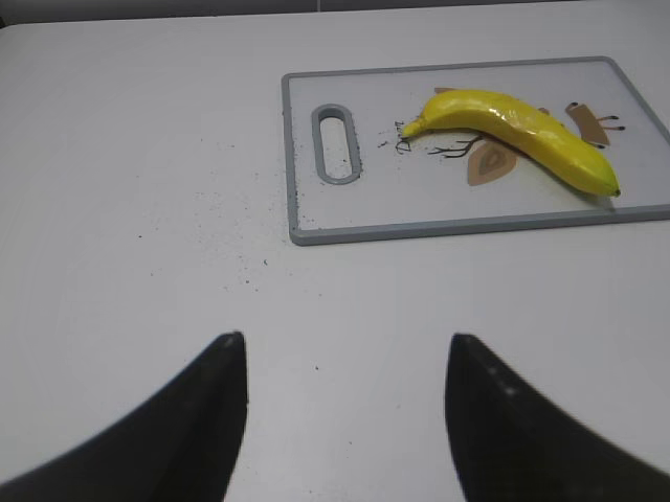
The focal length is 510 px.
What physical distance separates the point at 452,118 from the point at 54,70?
1.448ft

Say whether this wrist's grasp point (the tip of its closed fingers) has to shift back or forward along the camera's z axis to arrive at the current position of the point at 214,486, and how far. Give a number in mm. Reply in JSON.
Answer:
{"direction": "back", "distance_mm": 25}

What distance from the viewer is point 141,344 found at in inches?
14.24

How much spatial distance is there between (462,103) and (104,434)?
0.444 meters

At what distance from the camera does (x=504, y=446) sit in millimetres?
84

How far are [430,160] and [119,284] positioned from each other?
28.1cm

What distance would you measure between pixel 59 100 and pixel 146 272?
10.40 inches

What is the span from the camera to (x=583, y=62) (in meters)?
0.550

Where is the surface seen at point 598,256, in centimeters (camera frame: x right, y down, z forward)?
(20.0, 1.6, 39.8)

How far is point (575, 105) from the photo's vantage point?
507 millimetres

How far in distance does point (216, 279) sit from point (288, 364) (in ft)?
0.303

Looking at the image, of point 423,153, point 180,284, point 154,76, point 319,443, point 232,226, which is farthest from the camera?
point 154,76

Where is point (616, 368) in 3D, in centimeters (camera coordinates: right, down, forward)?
(18.3, 8.7, 34.1)

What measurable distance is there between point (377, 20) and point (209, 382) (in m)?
0.608

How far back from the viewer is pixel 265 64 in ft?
1.882

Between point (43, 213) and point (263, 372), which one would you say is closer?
point (263, 372)

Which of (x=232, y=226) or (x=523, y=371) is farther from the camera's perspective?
(x=232, y=226)

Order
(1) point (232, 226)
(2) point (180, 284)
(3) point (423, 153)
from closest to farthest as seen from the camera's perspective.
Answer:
(2) point (180, 284) → (1) point (232, 226) → (3) point (423, 153)

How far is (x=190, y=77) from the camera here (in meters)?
0.563

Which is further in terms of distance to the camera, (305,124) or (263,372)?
(305,124)

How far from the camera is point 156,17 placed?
0.666m

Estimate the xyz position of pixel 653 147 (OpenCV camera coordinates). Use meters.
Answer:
(0.284, -0.080, 0.466)

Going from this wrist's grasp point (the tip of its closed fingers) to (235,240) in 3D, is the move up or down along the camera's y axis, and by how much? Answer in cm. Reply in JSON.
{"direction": "up", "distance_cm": 3.0}

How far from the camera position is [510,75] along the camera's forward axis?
1.773 ft

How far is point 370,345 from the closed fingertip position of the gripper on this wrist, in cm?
24.1

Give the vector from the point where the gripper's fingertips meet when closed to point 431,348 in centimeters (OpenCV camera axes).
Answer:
(6.2, 4.5, 23.3)

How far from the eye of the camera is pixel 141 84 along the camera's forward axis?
558 mm
